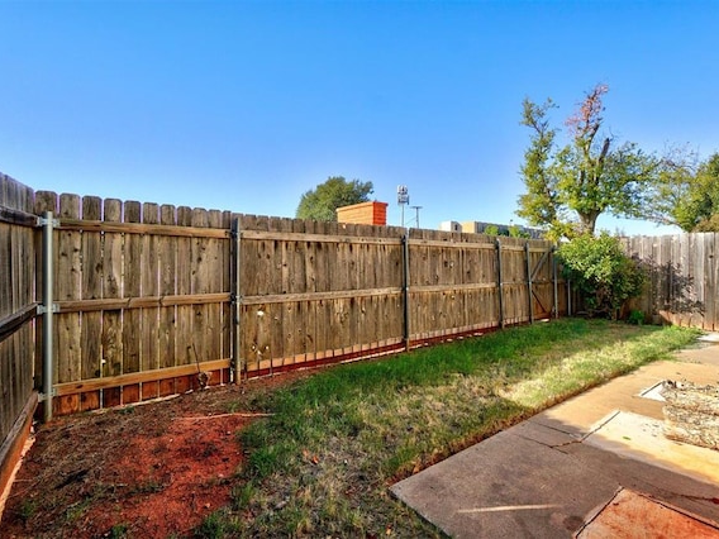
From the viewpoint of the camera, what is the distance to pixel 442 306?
619 centimetres

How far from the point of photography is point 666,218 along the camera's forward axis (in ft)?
57.3

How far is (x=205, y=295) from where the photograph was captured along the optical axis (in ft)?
13.1

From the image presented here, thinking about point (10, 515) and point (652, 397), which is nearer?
point (10, 515)

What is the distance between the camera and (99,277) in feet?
11.3

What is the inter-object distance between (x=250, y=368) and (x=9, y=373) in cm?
220

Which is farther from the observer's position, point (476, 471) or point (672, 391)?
point (672, 391)

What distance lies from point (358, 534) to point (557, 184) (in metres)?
15.0

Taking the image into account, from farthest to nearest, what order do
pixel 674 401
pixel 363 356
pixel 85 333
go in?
1. pixel 363 356
2. pixel 85 333
3. pixel 674 401

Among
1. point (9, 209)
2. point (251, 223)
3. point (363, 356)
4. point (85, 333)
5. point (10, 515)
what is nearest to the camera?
point (10, 515)

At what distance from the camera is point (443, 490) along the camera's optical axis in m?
2.13

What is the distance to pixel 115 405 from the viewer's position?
3525 millimetres

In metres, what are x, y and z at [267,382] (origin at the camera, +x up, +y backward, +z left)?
(-1.32, -4.19, 1.06)

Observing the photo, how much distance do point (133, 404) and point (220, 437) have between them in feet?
4.40

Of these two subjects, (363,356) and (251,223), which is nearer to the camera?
(251,223)

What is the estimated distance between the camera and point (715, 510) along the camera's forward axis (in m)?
1.85

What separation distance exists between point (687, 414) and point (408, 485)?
235 cm

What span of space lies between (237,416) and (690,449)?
3669 mm

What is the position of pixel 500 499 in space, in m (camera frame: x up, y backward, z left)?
(-1.34, -2.03, -0.83)

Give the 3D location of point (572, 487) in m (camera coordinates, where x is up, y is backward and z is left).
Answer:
(-1.34, -2.11, -1.32)

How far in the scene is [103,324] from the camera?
3466 mm

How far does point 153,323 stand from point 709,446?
4.93 meters

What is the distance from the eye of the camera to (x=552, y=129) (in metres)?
13.9
